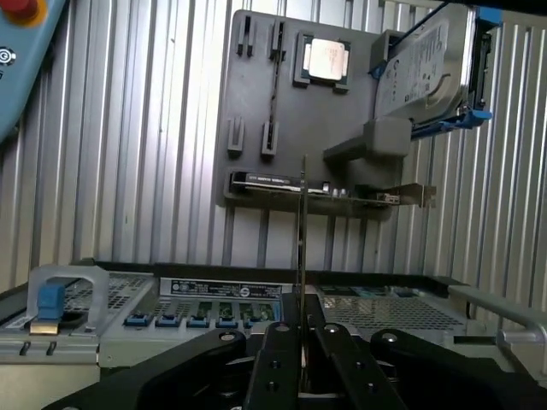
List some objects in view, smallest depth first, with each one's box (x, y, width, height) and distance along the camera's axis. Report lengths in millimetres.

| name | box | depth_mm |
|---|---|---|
| gray plastic holder | [26, 265, 83, 66] | 237 |
| gray plastic holder | [323, 117, 89, 45] | 249 |
| hard drive | [375, 3, 101, 123] | 292 |
| gray plastic holder | [368, 30, 36, 49] | 360 |
| CPU processor | [293, 32, 58, 61] | 365 |

